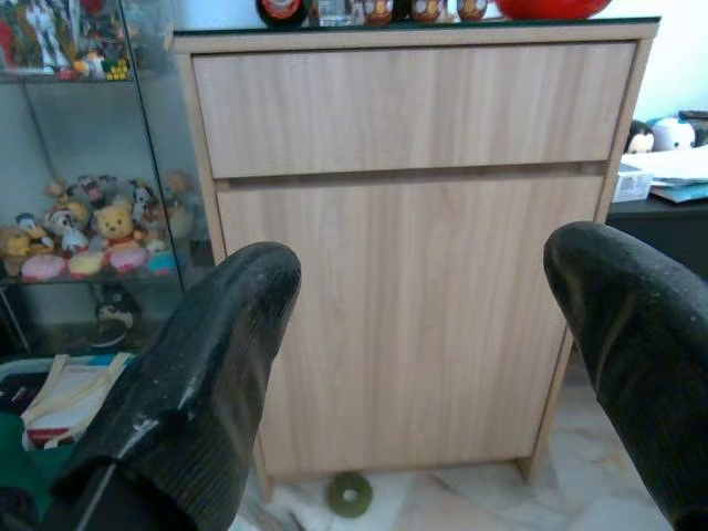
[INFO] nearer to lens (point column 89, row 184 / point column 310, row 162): point column 310, row 162
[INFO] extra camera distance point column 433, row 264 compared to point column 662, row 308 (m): 0.629
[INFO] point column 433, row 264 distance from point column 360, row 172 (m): 0.188
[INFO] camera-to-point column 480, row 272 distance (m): 0.709
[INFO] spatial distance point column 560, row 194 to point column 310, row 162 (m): 0.361
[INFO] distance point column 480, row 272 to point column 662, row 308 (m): 0.658
